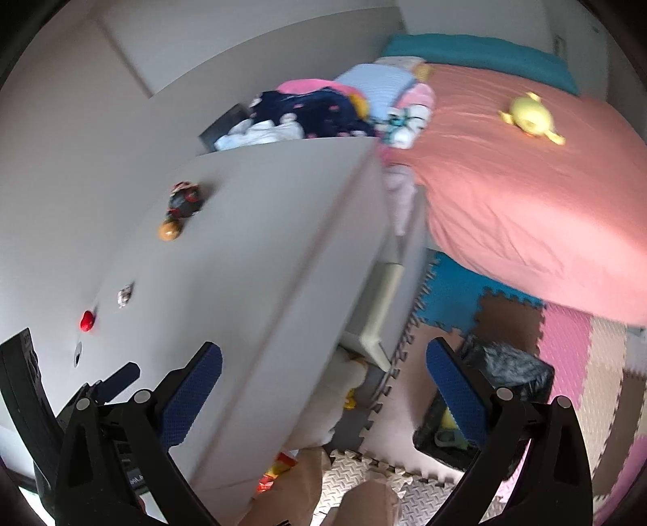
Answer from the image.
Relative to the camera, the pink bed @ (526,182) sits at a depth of 19.1 inches.
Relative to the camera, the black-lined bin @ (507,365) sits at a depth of 20.2 inches.
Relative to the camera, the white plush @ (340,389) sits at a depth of 27.5 inches.
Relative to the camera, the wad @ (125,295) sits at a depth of 12.7 inches.
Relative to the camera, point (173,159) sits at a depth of 19.5 inches.
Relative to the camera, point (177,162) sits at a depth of 20.0 inches.
